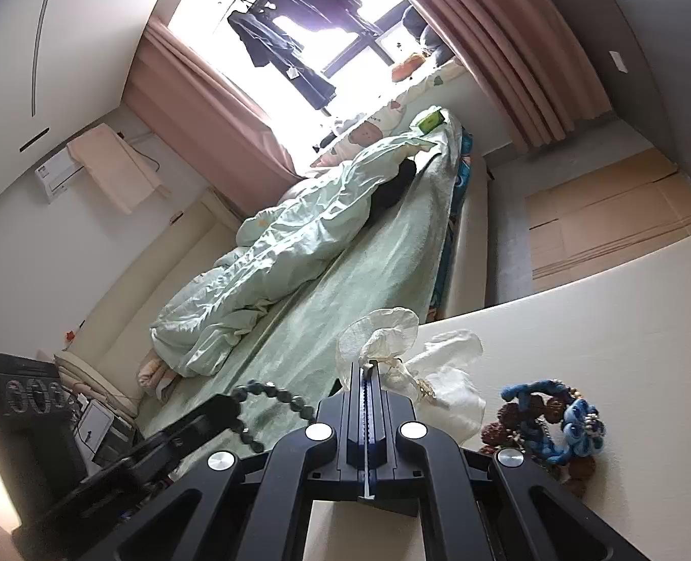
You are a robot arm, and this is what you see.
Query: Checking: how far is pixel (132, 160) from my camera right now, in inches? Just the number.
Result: 79
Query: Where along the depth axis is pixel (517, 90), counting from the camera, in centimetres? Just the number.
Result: 109
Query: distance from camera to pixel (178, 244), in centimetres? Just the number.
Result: 227
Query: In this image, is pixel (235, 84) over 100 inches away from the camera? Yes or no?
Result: No
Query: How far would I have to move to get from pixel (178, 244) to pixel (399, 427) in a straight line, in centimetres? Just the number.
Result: 260
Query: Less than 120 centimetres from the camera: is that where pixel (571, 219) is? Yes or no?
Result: Yes
